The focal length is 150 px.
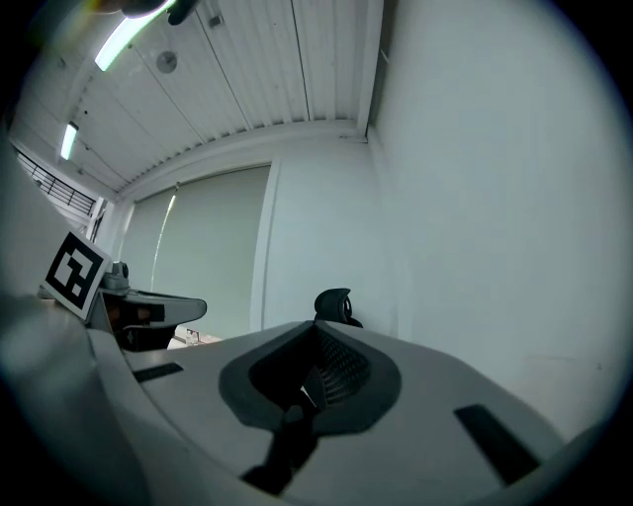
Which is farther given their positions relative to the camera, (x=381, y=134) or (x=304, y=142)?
(x=304, y=142)

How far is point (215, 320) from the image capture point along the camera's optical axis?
122.5cm

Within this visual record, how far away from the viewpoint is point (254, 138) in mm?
1473

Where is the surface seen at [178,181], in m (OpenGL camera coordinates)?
(-2.102, 1.071, -1.776)

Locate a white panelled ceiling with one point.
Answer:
(256, 69)

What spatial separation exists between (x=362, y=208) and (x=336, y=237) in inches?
13.31

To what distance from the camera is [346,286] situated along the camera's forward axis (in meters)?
1.022

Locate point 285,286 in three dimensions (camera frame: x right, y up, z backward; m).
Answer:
(-0.202, -0.271, -1.087)

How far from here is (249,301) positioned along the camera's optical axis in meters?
1.231

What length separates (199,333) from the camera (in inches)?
50.56

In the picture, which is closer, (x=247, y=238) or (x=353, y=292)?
(x=353, y=292)

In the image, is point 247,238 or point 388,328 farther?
point 247,238

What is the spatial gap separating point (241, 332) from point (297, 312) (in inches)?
24.44

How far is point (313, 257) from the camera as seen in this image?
3.667ft

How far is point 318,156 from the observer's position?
140.6 cm

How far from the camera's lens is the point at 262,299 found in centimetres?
107.5

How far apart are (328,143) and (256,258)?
141.3cm

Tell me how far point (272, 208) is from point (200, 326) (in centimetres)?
139.8
